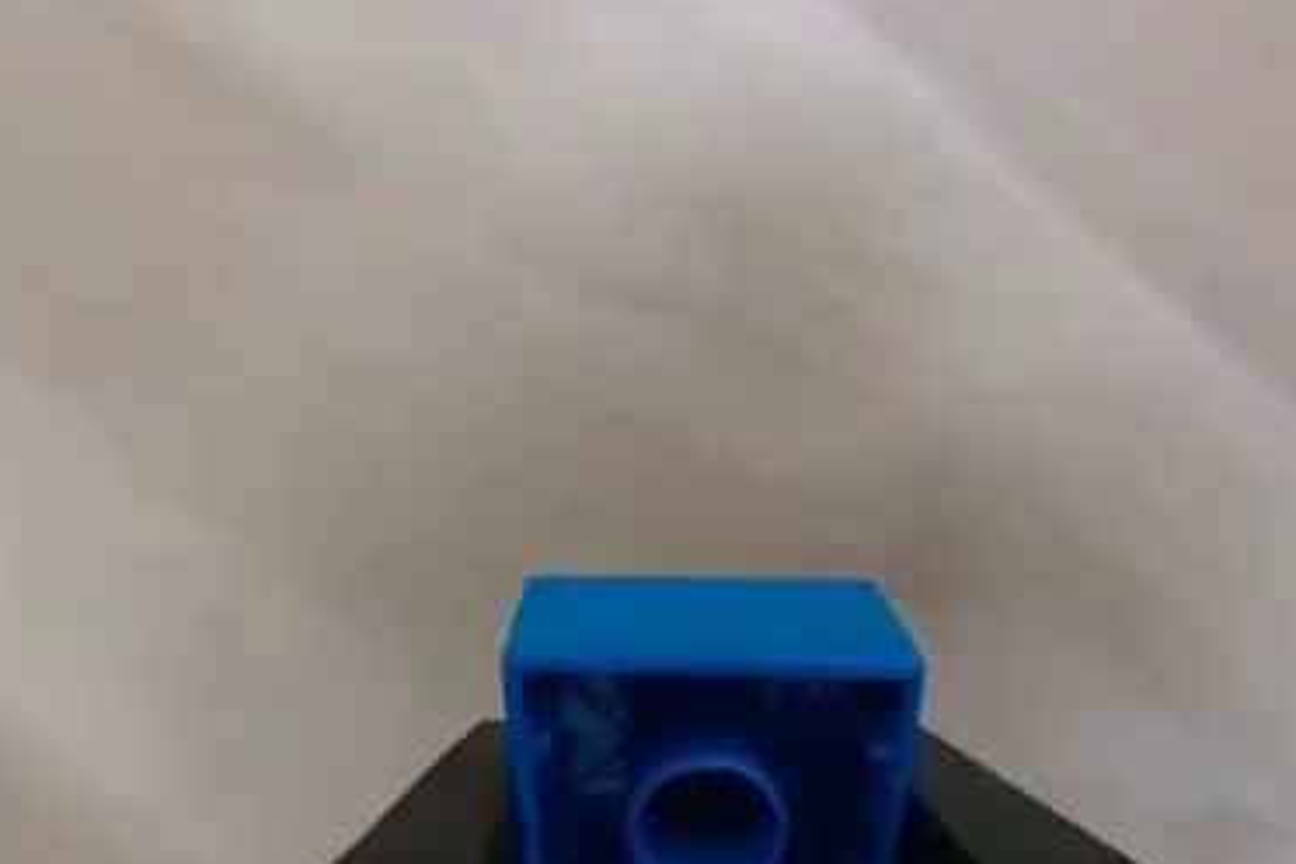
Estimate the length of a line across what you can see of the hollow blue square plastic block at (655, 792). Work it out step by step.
True size ≈ 3.0 cm
Opposite edges: (513, 792), (907, 792)
Size in pixels = 907 - 513 = 394 px
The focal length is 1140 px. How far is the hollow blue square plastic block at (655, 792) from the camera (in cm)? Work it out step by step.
Depth = focal length * true size / size in pixels = 1140 * 3.0 / 394 = 8.7 cm
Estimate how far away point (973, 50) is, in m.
0.119
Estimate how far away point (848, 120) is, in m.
0.123
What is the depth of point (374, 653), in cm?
14.6
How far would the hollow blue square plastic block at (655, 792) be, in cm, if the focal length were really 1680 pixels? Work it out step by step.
Depth = focal length * true size / size in pixels = 1680 * 3.0 / 394 = 12.8 cm
